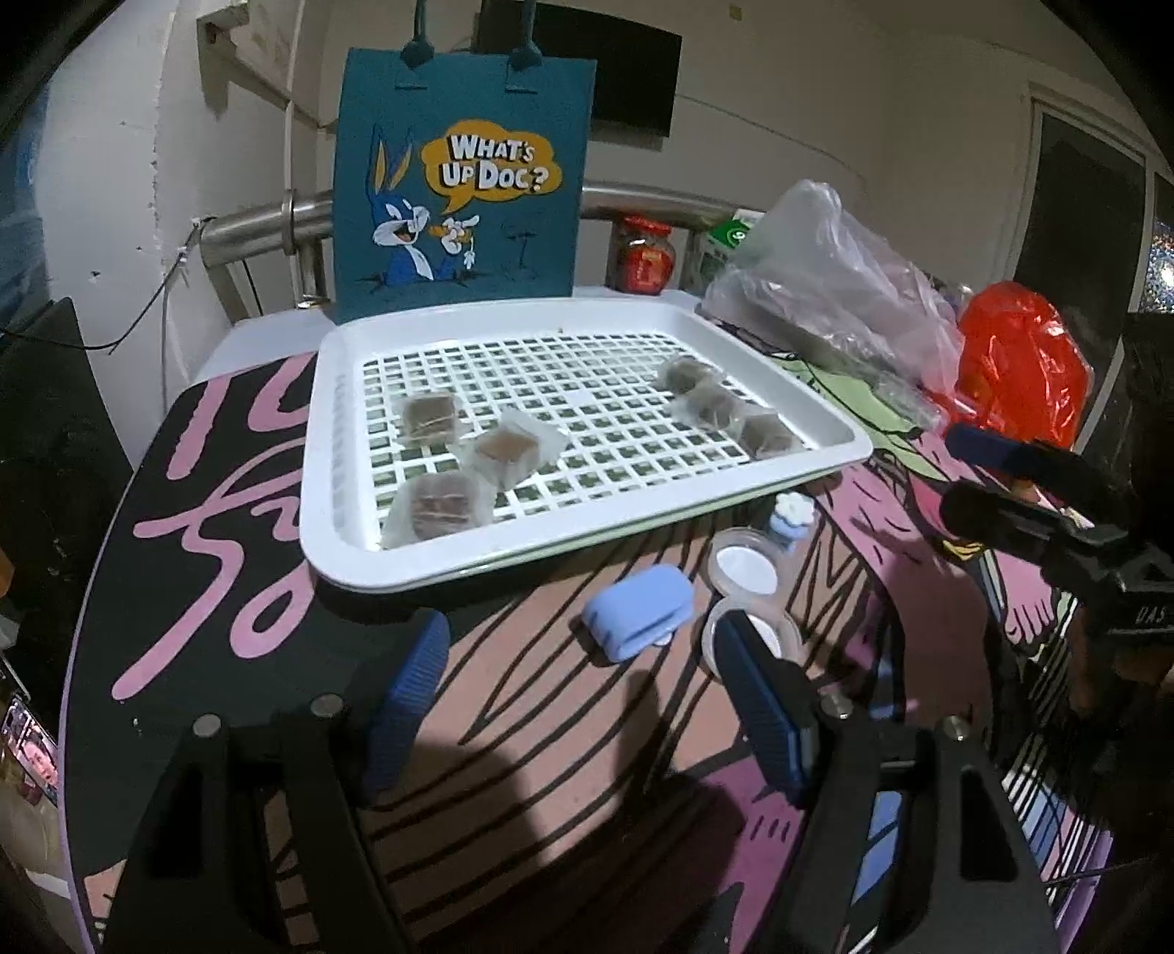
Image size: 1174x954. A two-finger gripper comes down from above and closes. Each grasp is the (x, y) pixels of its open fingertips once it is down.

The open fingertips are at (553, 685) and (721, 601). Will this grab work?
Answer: Yes

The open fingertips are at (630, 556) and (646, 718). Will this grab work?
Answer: No

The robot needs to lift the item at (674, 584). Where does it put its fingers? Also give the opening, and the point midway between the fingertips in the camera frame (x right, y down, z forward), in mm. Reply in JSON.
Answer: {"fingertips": [[554, 653], [700, 596]], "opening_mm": 66, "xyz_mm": [20, 48, 165]}

